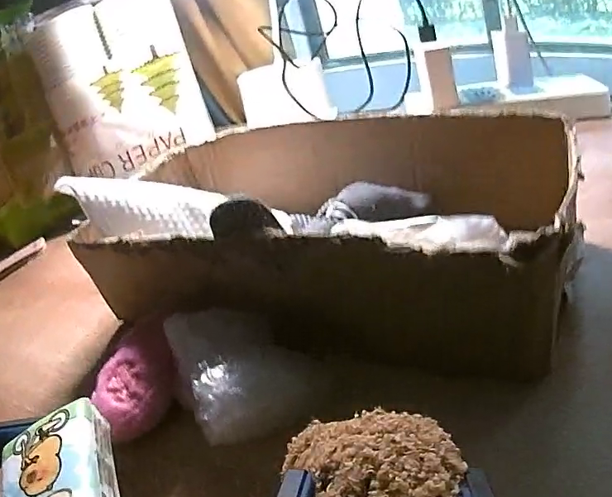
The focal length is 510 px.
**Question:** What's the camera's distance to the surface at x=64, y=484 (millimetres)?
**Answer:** About 139 mm.

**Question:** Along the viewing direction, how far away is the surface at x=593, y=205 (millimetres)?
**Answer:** I'd estimate 281 mm.

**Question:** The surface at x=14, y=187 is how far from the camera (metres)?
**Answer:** Estimated at 0.485 m.

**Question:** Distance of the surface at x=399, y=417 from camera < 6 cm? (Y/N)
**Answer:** N

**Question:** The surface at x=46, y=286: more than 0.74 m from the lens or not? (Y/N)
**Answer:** N

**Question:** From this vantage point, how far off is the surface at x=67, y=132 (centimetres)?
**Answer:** The camera is 45.8 cm from the surface at x=67, y=132.

